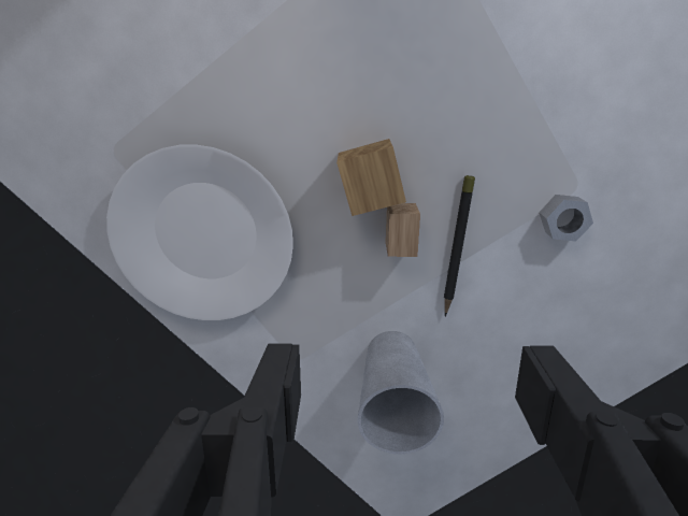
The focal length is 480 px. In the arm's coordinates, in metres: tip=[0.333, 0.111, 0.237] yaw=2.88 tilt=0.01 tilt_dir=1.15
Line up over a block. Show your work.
Block: pixel (371, 177)
Where the gripper would land: (374, 176)
Error right in the image: about -0.002 m
Error up in the image: about -0.001 m
Image right, in the arm's axes = (cos(yaw), sin(yaw)) = (cos(2.88), sin(2.88)) = (-0.966, 0.259)
Image up, in the arm's axes = (-sin(yaw), cos(yaw)) = (-0.259, -0.966)
Move = error right * image right + error up * image up = -0.002 * (-0.966, 0.259) + (-0.001) * (-0.259, -0.966) = (0.002, 0.000) m
New position = tip + move = (0.333, 0.111) + (0.002, 0.000) = (0.335, 0.111) m
Distance to move = sqrt(0.002^2 + 0.000^2) = 0.002 m
Lined up before moving (within 0.02 m)? 0.002 < 0.02, so yes
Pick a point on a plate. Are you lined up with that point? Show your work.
Plate: pixel (199, 232)
Where the gripper would land: (374, 176)
Error right in the image: about -0.169 m
Error up in the image: about -0.067 m
Image right, in the arm's axes = (cos(yaw), sin(yaw)) = (cos(2.88), sin(2.88)) = (-0.966, 0.259)
Image up, in the arm's axes = (-sin(yaw), cos(yaw)) = (-0.259, -0.966)
Move = error right * image right + error up * image up = -0.169 * (-0.966, 0.259) + (-0.067) * (-0.259, -0.966) = (0.181, 0.021) m
New position = tip + move = (0.333, 0.111) + (0.181, 0.021) = (0.514, 0.132) m
Distance to move = sqrt(0.181^2 + 0.021^2) = 0.182 m
Lined up (within 0.02 m)? 0.182 >= 0.02, so no
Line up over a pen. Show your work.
Pen: pixel (458, 240)
Where the gripper would land: (374, 176)
Error right in the image: about 0.085 m
Error up in the image: about -0.071 m
Image right, in the arm's axes = (cos(yaw), sin(yaw)) = (cos(2.88), sin(2.88)) = (-0.966, 0.259)
Image up, in the arm's axes = (-sin(yaw), cos(yaw)) = (-0.259, -0.966)
Move = error right * image right + error up * image up = 0.085 * (-0.966, 0.259) + (-0.071) * (-0.259, -0.966) = (-0.064, 0.091) m
New position = tip + move = (0.333, 0.111) + (-0.064, 0.091) = (0.269, 0.202) m
Distance to move = sqrt((-0.064)^2 + 0.091^2) = 0.111 m
Lined up before moving (within 0.02 m)? 0.111 >= 0.02, so no
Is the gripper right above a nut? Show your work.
Nut: pixel (574, 225)
Where the gripper would land: (374, 176)
Error right in the image: about 0.195 m
Error up in the image: about -0.054 m
Image right, in the arm's axes = (cos(yaw), sin(yaw)) = (cos(2.88), sin(2.88)) = (-0.966, 0.259)
Image up, in the arm's axes = (-sin(yaw), cos(yaw)) = (-0.259, -0.966)
Move = error right * image right + error up * image up = 0.195 * (-0.966, 0.259) + (-0.054) * (-0.259, -0.966) = (-0.174, 0.103) m
New position = tip + move = (0.333, 0.111) + (-0.174, 0.103) = (0.159, 0.214) m
Distance to move = sqrt((-0.174)^2 + 0.103^2) = 0.202 m
Lined up (within 0.02 m)? 0.202 >= 0.02, so no
